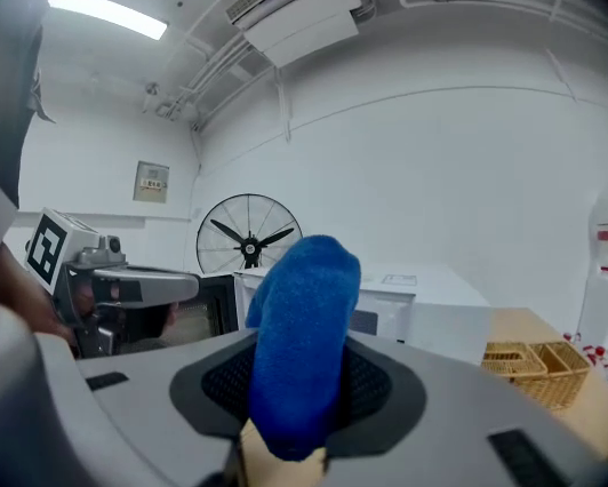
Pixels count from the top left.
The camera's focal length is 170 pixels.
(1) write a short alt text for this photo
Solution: a gripper holds something blue and fuzzy in a white-walled room.
(2) What's the distance to the spot at pixel (270, 159) from the camera position? No need to be exact.
Solution: It's 5 ft away.
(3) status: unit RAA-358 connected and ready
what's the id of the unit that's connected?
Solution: it's RAA-358
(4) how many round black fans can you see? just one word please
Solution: one
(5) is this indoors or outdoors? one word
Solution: indoors
(6) I want to know how far the spot at pixel (164, 231) is from the camera. No need to be exact.
Solution: 7 ft or so.
